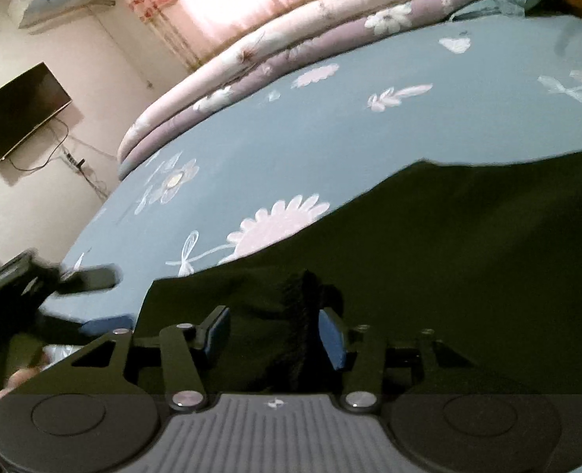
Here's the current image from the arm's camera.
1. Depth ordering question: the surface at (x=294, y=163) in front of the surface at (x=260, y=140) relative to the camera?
yes
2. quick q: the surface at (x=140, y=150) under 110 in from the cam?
yes
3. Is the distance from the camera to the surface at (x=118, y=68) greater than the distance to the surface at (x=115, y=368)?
yes
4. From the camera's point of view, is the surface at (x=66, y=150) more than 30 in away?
yes
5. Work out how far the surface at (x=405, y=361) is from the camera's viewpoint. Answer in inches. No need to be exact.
About 3 in from the camera.
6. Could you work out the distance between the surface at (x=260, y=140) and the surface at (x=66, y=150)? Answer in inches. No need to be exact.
Best guess: 68 in.
